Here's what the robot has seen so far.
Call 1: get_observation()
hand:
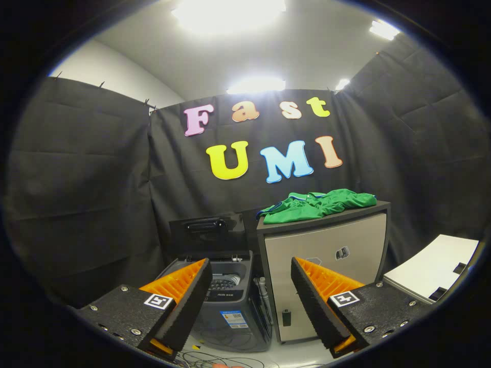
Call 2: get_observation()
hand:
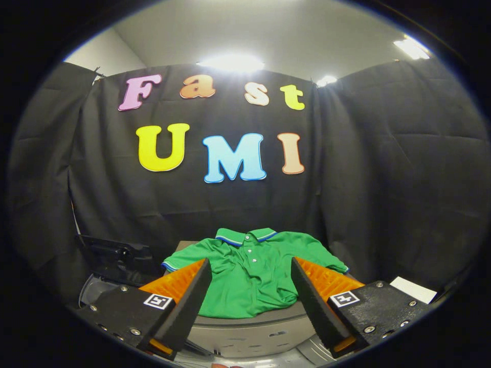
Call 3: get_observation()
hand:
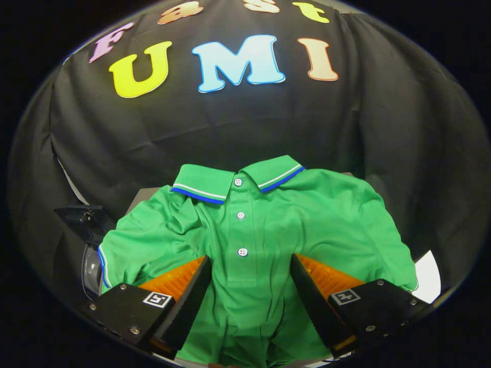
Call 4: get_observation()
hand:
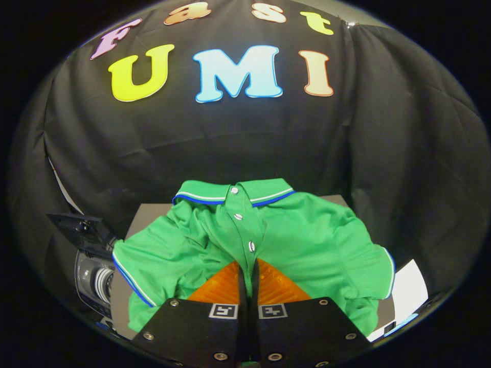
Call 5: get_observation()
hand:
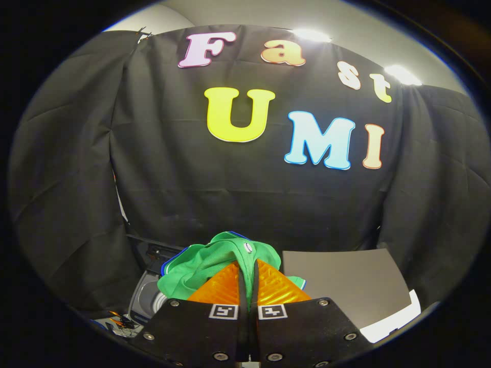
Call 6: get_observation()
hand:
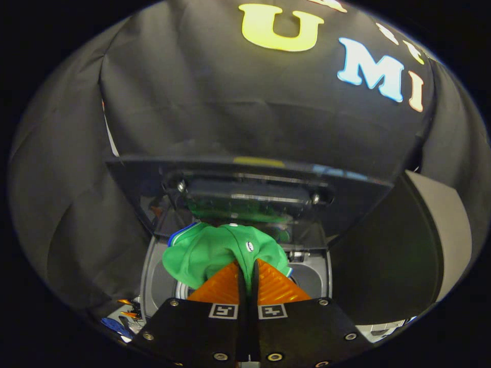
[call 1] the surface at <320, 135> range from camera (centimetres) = 126
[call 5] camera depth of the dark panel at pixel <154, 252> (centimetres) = 40
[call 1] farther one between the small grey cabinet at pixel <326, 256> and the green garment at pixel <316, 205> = green garment
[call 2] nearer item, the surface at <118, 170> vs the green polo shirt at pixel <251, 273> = green polo shirt at pixel <251, 273>
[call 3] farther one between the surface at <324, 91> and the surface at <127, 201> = surface at <127, 201>
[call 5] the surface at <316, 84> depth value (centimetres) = 66
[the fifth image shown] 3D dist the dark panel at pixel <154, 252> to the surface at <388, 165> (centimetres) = 131
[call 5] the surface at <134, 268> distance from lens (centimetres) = 71
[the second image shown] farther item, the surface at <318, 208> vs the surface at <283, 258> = surface at <318, 208>
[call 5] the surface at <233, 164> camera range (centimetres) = 80
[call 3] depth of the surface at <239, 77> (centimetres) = 55
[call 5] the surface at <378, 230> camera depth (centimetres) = 89
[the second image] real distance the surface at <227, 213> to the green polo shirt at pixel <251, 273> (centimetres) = 70
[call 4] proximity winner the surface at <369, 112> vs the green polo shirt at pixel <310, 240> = green polo shirt at pixel <310, 240>
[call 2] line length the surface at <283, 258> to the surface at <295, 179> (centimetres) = 81
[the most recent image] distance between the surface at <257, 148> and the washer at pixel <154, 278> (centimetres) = 63
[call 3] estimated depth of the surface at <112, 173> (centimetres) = 67
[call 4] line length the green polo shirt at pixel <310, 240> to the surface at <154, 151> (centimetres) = 74
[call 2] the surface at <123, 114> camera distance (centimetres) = 74
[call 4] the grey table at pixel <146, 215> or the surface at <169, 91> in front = grey table at pixel <146, 215>
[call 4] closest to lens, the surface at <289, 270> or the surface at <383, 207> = surface at <289, 270>
